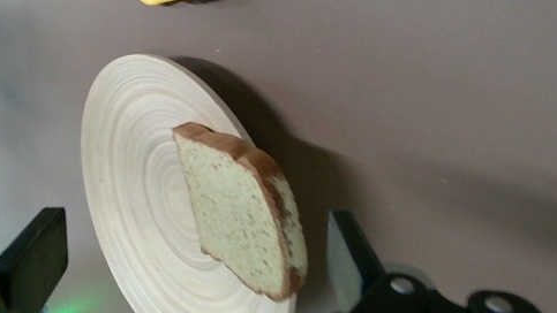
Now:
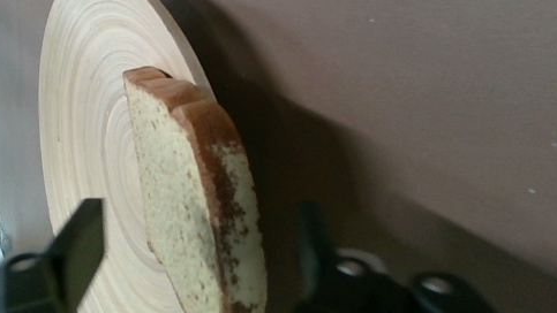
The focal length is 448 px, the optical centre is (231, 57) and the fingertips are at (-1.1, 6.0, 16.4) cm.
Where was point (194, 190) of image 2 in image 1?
[258, 205]
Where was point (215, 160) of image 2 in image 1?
[271, 186]
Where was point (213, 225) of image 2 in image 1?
[275, 223]
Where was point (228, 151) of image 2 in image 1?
[277, 179]
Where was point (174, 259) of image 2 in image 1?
[236, 253]
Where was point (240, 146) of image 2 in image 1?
[282, 175]
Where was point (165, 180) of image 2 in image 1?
[227, 201]
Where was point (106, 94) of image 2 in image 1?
[146, 142]
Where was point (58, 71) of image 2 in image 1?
[99, 127]
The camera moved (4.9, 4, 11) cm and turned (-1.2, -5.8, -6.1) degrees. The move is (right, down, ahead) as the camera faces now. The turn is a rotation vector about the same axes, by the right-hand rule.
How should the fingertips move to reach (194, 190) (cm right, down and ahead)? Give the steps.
In image 1: (258, 205)
Lens distortion: small
With the camera's turn undone = (258, 205) rotated by (1.2, 5.8, 6.1) degrees = (288, 200)
Parallax in x = 288 - 194 = 94 px
Pixels from centre = 288 - 231 = 57 px
Depth = (focal length * move right - pixels from centre * move ahead) / parallax = (448 * 4.9 - 57 * 11) / 94 = (2195.2 - 627) / 94 = 1568.2 / 94 = 16.7 cm
Right of the camera = (x - centre x) * depth / focal length = (194 - 231) * 16.7 / 448 = -1.4 cm
Down from the camera = (y - centre y) * depth / focal length = (190 - 57) * 16.7 / 448 = 5.0 cm
From the fingertips = (right, down, depth) - fingertips = (-1.4, 5.0, 16.7) - (-1.1, 6.0, 16.4) = (-0.3, -1.0, 0.3) cm
Between the fingers? yes
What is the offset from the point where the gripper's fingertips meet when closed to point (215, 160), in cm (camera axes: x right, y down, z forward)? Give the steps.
In image 1: (271, 186)
Lens distortion: small
With the camera's turn undone = (271, 186) rotated by (1.2, 5.8, 6.1) degrees = (303, 183)
Parallax in x = 303 - 215 = 88 px
Pixels from centre = 303 - 231 = 72 px
Depth = (focal length * move right - pixels from centre * move ahead) / parallax = (448 * 4.9 - 72 * 11) / 88 = (2195.2 - 792) / 88 = 1403.2 / 88 = 15.9 cm
Right of the camera = (x - centre x) * depth / focal length = (215 - 231) * 15.9 / 448 = -0.6 cm
Down from the camera = (y - centre y) * depth / focal length = (160 - 57) * 15.9 / 448 = 3.7 cm
From the fingertips = (right, down, depth) - fingertips = (-0.6, 3.7, 15.9) - (-1.1, 6.0, 16.4) = (0.5, -2.3, -0.5) cm
Between the fingers? no
